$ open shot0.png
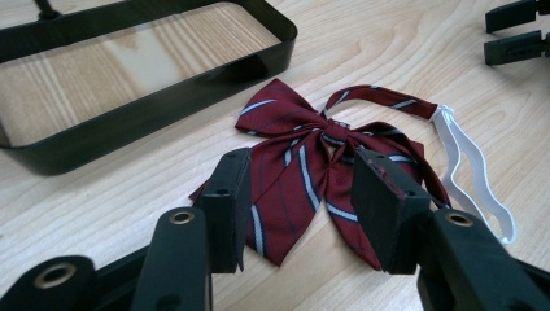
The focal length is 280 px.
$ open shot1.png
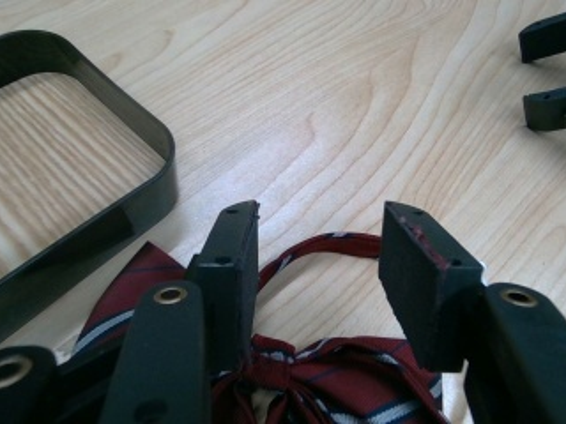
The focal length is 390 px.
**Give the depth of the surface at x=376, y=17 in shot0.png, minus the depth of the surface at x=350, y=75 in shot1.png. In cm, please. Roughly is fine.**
7

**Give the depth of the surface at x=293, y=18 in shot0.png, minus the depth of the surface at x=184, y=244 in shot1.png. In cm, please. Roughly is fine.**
11

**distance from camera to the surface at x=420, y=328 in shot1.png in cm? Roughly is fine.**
8

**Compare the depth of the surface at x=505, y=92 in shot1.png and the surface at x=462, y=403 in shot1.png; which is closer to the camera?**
surface at x=462, y=403 in shot1.png

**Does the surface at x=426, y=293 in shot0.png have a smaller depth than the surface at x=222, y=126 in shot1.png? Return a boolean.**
true

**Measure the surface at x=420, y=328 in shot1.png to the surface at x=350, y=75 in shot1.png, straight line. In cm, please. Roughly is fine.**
18

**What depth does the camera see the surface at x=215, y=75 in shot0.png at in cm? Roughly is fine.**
18

